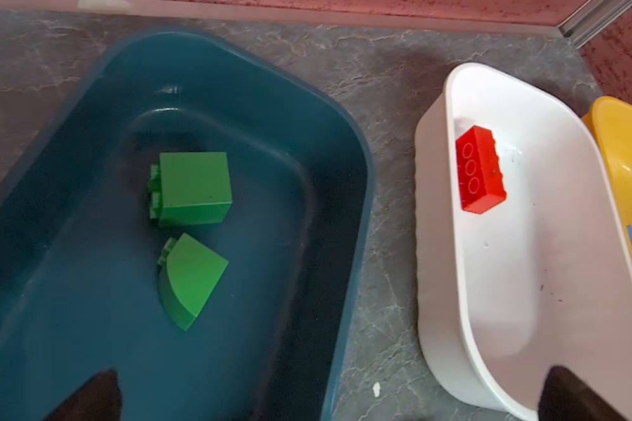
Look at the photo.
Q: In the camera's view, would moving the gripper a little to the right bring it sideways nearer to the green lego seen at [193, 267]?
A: no
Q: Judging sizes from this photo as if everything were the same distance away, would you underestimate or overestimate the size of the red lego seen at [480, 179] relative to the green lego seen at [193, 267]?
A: underestimate
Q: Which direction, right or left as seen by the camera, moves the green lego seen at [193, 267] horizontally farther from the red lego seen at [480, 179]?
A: left
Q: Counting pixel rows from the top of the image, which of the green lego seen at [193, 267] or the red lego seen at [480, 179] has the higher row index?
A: the green lego
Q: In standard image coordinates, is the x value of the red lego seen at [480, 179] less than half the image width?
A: no
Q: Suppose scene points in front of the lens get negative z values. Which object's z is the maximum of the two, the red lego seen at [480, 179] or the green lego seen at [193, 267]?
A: the green lego
